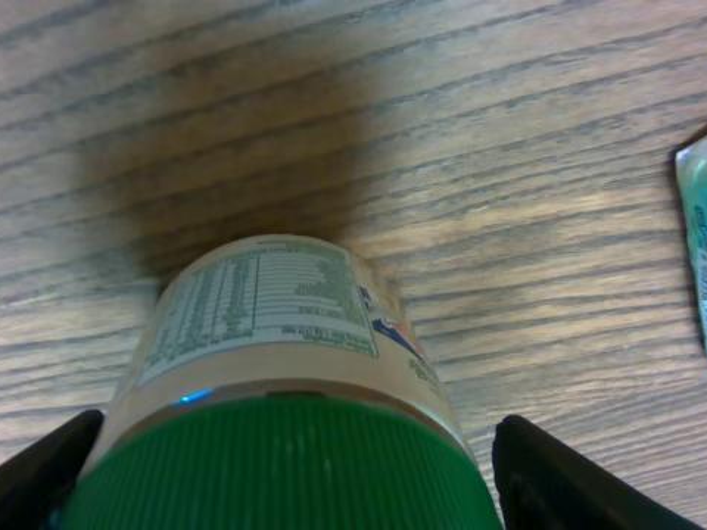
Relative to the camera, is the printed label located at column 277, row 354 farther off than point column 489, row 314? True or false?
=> false
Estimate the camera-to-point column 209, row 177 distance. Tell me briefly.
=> Looks like 4.3 inches.
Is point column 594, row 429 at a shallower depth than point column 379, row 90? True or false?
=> false
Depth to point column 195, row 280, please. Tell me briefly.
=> It's about 3.9 inches away.
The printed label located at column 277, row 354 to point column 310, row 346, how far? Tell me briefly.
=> I'd say 0.2 inches.
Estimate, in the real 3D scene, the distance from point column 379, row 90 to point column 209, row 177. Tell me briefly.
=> It comes to 1.7 inches.
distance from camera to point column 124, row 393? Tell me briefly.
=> About 3.0 inches.
